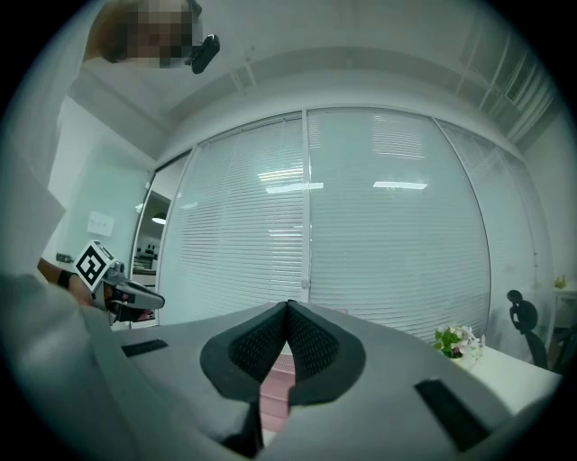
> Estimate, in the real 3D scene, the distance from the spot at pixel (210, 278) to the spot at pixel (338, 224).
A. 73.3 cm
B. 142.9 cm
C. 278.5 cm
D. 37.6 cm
A. 73.3 cm
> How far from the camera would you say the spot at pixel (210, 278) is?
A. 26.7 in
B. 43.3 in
A. 26.7 in
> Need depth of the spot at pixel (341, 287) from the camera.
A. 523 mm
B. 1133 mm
A. 523 mm
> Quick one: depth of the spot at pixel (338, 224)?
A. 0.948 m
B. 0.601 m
B. 0.601 m
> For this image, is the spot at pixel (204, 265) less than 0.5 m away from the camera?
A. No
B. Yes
A. No
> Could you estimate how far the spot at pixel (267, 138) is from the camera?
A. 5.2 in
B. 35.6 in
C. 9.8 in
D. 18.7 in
B. 35.6 in
